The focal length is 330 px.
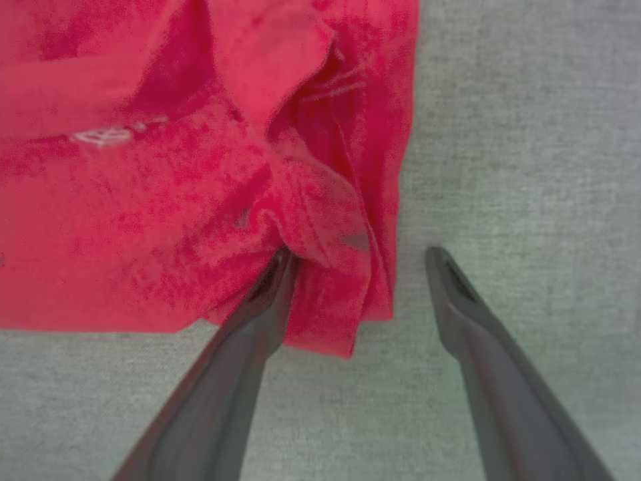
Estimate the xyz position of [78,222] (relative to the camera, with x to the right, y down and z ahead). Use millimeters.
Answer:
(-71, -5, 102)

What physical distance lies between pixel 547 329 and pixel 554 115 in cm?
6.6

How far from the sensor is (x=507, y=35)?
0.271ft

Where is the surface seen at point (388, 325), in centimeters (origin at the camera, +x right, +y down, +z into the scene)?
(2.2, 2.7, 10.2)

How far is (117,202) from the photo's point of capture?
100 millimetres

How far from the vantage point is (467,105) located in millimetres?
87

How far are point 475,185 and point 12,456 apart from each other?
20.0 cm

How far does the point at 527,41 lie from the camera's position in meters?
0.082

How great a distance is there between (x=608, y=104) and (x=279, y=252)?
0.343 feet

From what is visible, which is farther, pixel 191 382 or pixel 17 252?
pixel 17 252

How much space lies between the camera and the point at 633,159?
8.4 cm

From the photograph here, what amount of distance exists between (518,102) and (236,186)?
0.271 feet

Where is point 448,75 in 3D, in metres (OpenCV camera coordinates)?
(0.035, -0.045, 0.086)

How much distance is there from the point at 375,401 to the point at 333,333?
31mm

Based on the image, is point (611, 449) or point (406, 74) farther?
point (611, 449)

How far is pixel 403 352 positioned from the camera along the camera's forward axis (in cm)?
10.4

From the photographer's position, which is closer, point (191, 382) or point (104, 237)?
point (191, 382)

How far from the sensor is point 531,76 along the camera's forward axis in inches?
3.29

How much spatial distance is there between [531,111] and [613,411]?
10.8 cm

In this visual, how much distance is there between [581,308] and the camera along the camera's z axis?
0.311 ft

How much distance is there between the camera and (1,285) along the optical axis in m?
0.108
